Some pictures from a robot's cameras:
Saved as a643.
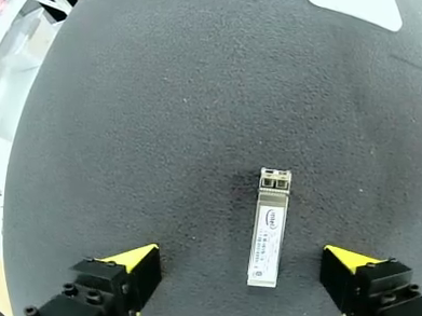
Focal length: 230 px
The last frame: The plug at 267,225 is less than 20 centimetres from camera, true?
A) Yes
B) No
A)
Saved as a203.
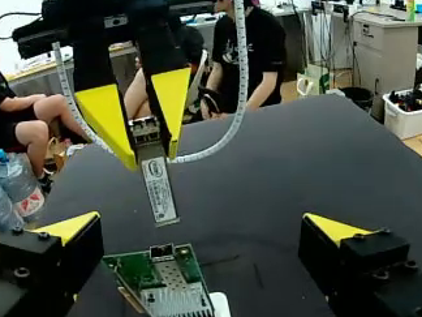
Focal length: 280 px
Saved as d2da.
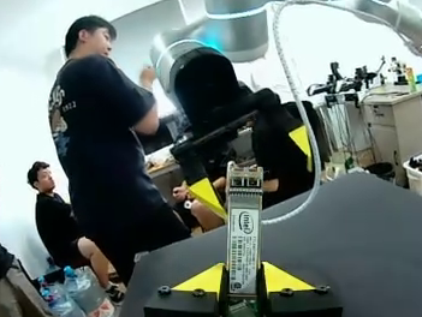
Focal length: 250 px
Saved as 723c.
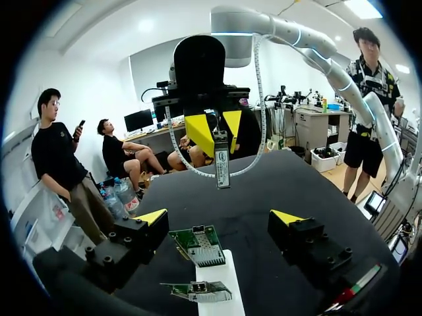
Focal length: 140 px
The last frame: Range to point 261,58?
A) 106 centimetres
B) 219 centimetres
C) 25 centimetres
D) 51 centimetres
B)
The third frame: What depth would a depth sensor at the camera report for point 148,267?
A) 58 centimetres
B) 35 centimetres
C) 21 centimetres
A)
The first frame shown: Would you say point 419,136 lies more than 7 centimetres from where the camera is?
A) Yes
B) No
A)
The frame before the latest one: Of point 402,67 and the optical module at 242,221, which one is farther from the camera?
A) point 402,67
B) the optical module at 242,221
A)
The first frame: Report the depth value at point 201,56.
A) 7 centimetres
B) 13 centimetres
B)
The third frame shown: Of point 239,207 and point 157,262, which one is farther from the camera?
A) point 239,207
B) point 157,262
B)
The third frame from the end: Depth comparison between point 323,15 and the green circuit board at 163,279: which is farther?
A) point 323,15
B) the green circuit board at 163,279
A)
